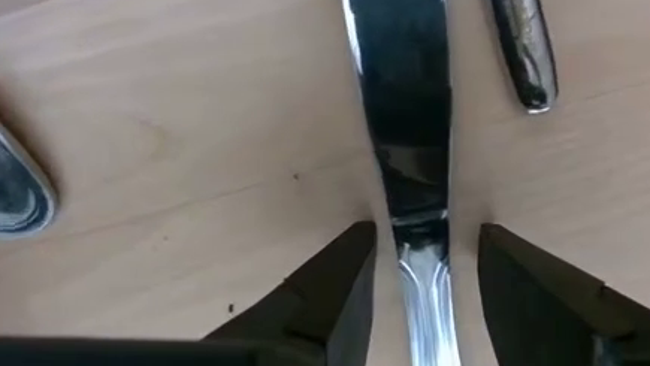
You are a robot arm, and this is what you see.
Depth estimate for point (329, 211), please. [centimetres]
10.2 centimetres
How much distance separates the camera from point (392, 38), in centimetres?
8.7 centimetres
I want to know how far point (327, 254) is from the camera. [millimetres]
86 millimetres
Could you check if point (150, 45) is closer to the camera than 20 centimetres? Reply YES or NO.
YES
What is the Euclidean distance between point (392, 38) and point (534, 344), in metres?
0.057 metres
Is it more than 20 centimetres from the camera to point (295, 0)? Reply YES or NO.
NO
